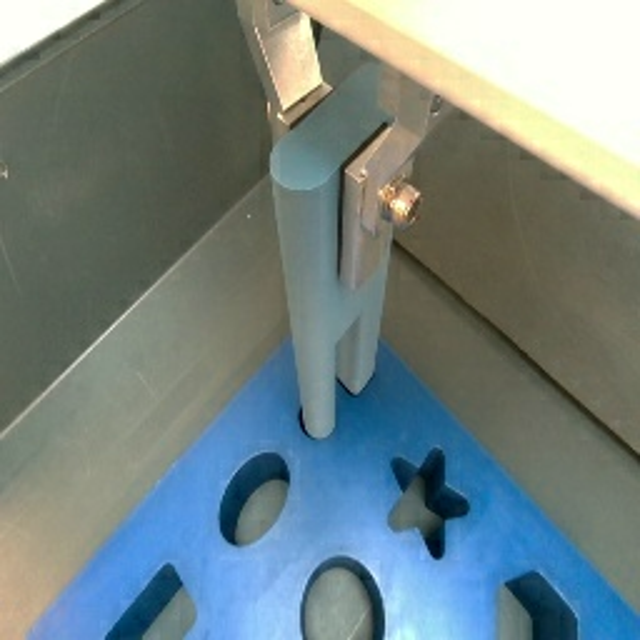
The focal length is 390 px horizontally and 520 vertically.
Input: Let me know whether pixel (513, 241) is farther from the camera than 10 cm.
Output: Yes
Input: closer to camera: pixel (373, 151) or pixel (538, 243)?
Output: Pixel (373, 151)
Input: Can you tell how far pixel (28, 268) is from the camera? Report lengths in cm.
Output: 26.9 cm
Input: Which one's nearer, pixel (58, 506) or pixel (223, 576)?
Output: Pixel (223, 576)
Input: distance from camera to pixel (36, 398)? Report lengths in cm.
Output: 30.2 cm
